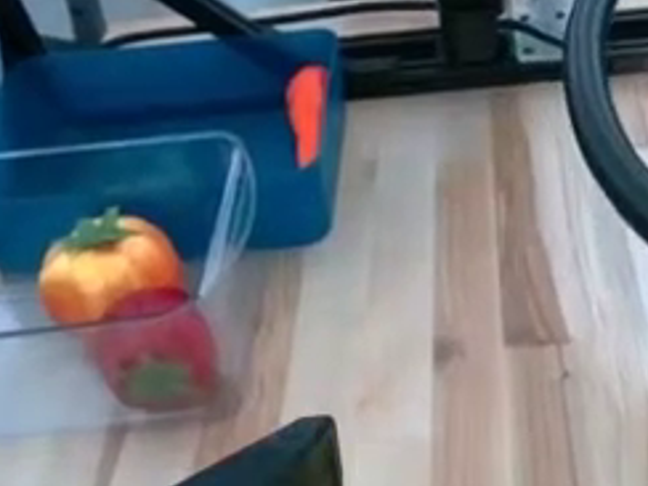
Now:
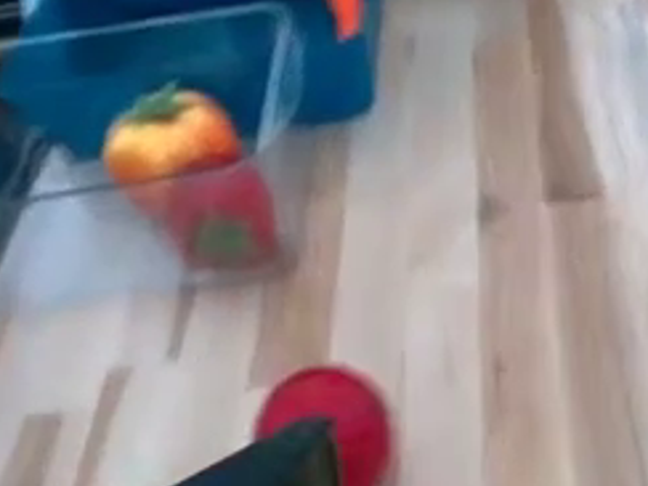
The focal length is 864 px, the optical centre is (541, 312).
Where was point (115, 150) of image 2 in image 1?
[49, 277]
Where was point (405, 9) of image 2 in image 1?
[368, 129]
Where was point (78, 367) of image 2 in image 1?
out of view
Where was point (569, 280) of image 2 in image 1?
[528, 435]
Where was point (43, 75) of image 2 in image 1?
out of view
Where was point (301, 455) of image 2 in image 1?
on the gripper
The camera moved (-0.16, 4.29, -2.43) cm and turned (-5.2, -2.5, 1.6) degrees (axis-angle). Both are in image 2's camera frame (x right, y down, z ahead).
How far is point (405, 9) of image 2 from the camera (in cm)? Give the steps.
Match in image 1: (368, 129)
Lens distortion: small
Without the rotation = (368, 129) rotated by (5.2, 2.5, -1.6) degrees = (397, 52)
Disparity in y = 52 - 9 = 43 px
Pixels from centre = 52 - 312 = -260 px
Depth = (focal length × move down - pixels from centre × move ahead) / disparity = (864 × 4.29 - (-260) × (-2.43)) / 43 = (3706.56 - 631.8) / 43 = 3074.76 / 43 = 71.5 cm
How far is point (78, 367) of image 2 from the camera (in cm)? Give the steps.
Match in image 1: out of view, so can't triangulate
Estimated depth ≈ 50.6 cm
